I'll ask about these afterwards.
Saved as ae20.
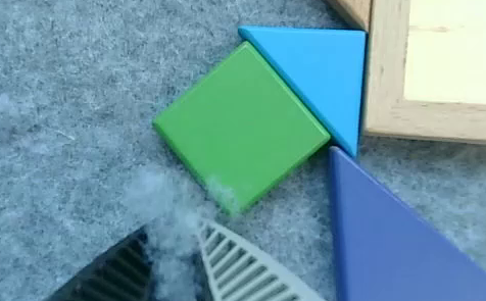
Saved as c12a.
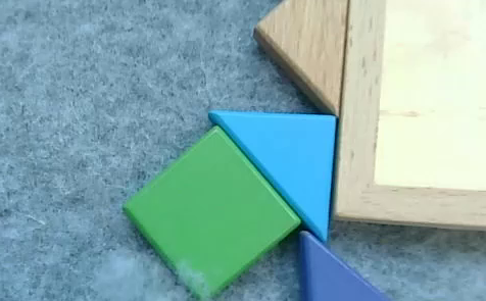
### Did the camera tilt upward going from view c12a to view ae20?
no

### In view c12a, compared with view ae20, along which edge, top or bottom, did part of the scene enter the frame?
top

